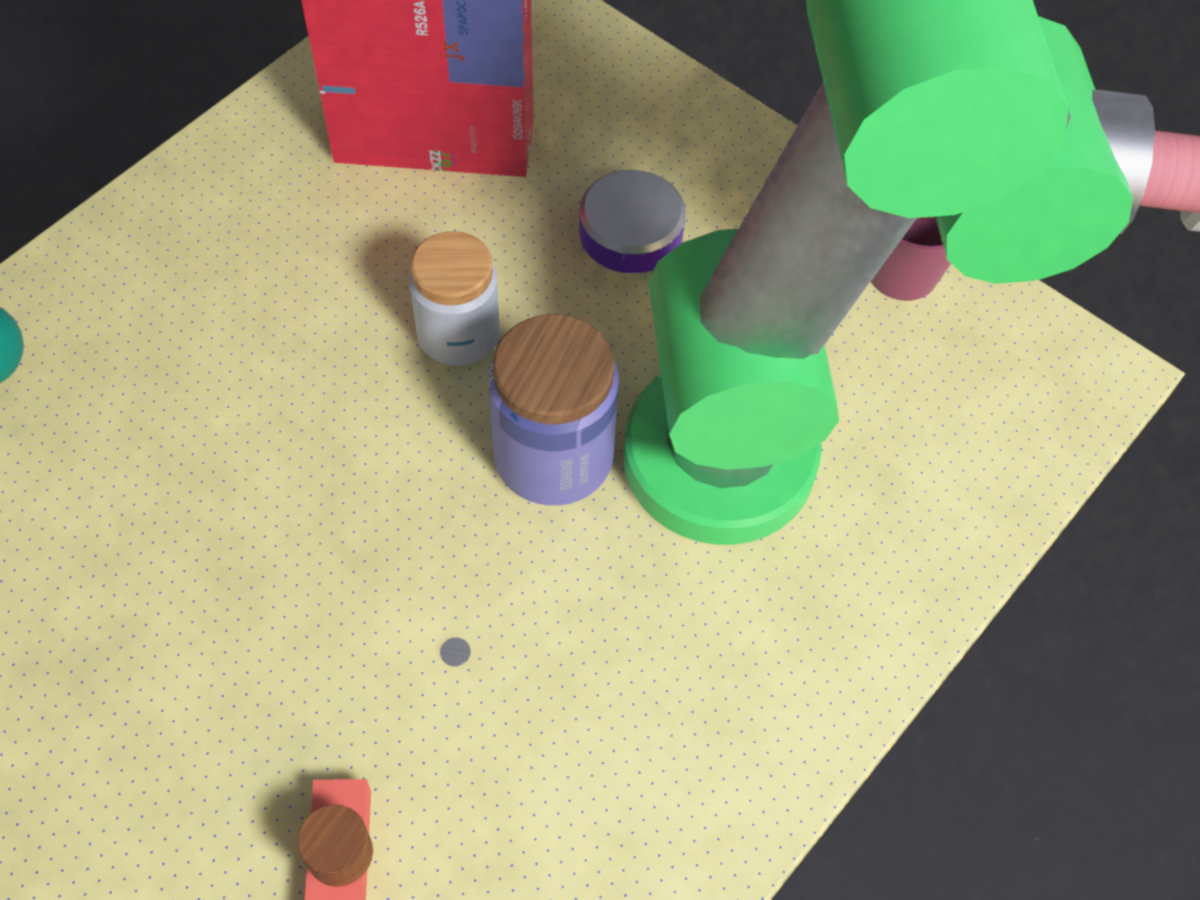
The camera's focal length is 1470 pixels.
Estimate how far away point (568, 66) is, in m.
1.293
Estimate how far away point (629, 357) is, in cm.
114.3
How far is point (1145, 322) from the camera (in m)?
1.939
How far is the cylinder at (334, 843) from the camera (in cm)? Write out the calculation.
Physical size ≈ 4.9 cm
Opposite edges: (317, 809), (353, 881)
Apparent size = √((353 − 317)² + (881 − 809)²) = 80 px
Depth = focal length × physical size ÷ apparent size = 1470 × 4.9 ÷ 80 = 90.0 cm
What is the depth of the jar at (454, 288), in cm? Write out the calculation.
Physical size ≈ 10.4 cm
Opposite edges: (446, 232), (465, 364)
Apparent size = √((465 − 446)² + (364 − 232)²) = 133 px
Depth = focal length × physical size ÷ apparent size = 1470 × 10.4 ÷ 133 = 114.9 cm
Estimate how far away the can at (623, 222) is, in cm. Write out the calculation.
Physical size ≈ 8.3 cm
Opposite edges: (579, 222), (684, 222)
Apparent size = 684 − 579 = 105 px
Depth = focal length × physical size ÷ apparent size = 1470 × 8.3 ÷ 105 = 116.2 cm
